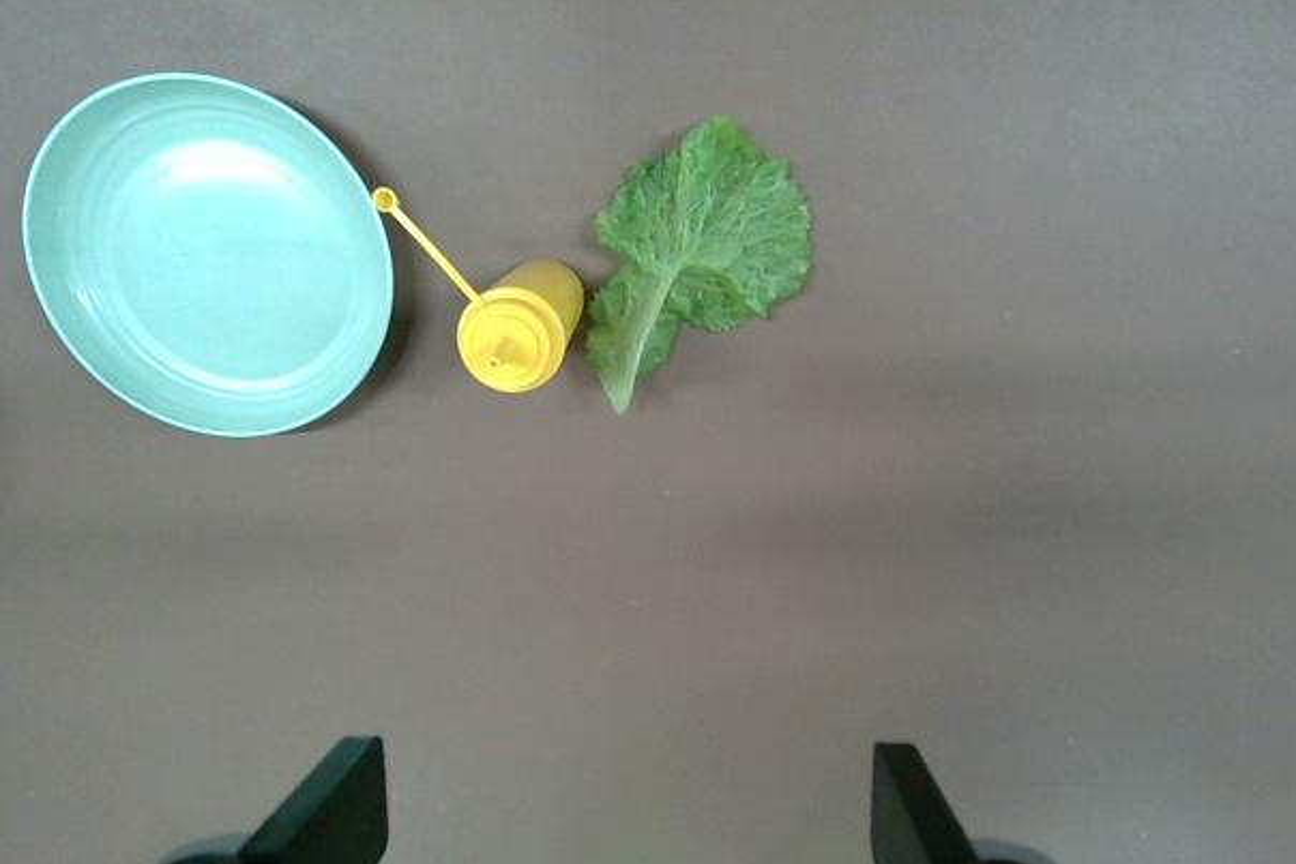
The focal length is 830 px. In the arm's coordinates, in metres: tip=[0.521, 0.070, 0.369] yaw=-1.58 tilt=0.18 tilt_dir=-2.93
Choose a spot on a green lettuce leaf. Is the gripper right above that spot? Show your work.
Green lettuce leaf: pixel (698, 243)
Spot straight below the gripper: (644, 387)
Gap right in the picture ~ 0.033 m
Gap up in the picture ~ 0.088 m
Picture right, in the arm's axes = (cos(yaw), sin(yaw)) = (cos(-1.58), sin(-1.58)) = (-0.009, -1.000)
Picture up, in the arm's axes = (-sin(yaw), cos(yaw)) = (1.000, -0.009)
Move = gap right * picture right + gap up * picture up = 0.033 * (-0.009, -1.000) + 0.088 * (1.000, -0.009) = (0.088, -0.034) m
Target = tip + move = (0.521, 0.070) + (0.088, -0.034) = (0.609, 0.036) m
Distance to move = sqrt(0.088**2 + (-0.034)**2) = 0.094 m
Lined up (within 0.02 m)? 0.094 >= 0.02, so no
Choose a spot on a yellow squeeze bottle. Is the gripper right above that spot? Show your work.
Yellow squeeze bottle: pixel (520, 329)
Spot straight below the gripper: (644, 387)
Gap right in the picture ~ -0.052 m
Gap up in the picture ~ 0.058 m
Picture right, in the arm's axes = (cos(yaw), sin(yaw)) = (cos(-1.58), sin(-1.58)) = (-0.009, -1.000)
Picture up, in the arm's axes = (-sin(yaw), cos(yaw)) = (1.000, -0.009)
Move = gap right * picture right + gap up * picture up = -0.052 * (-0.009, -1.000) + 0.058 * (1.000, -0.009) = (0.058, 0.051) m
Target = tip + move = (0.521, 0.070) + (0.058, 0.051) = (0.579, 0.121) m
Distance to move = sqrt(0.058**2 + 0.051**2) = 0.077 m
Lined up (within 0.02 m)? 0.077 >= 0.02, so no
